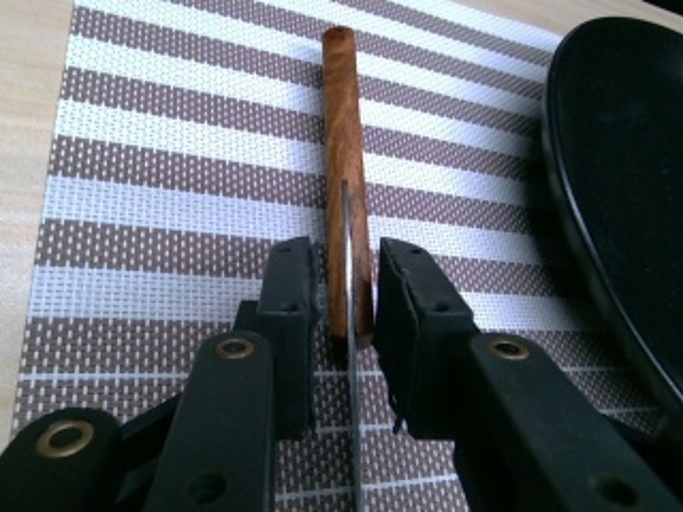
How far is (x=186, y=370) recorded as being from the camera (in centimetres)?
9.8

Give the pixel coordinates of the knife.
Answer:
(346, 129)

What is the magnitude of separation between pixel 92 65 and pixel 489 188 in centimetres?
12.9

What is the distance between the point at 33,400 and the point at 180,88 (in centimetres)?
8.7

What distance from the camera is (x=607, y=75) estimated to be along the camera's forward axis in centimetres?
20.2

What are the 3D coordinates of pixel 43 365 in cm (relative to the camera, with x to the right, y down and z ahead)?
(-5.9, 2.2, 8.6)

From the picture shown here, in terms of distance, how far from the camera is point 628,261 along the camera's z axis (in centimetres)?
16.7

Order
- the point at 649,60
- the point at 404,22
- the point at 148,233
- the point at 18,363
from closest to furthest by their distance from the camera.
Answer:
the point at 18,363, the point at 148,233, the point at 404,22, the point at 649,60

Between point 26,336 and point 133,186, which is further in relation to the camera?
point 133,186

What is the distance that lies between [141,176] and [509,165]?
0.128 m

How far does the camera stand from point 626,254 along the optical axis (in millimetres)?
168

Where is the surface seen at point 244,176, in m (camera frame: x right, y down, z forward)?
(-0.026, -0.022, 0.124)

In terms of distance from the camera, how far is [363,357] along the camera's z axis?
3.97 inches

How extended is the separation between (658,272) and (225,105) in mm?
160

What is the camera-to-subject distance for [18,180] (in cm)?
9.9

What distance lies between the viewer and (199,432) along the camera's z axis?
0.172ft

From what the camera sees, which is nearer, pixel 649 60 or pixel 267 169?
pixel 267 169

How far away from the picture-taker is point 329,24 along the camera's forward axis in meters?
0.166
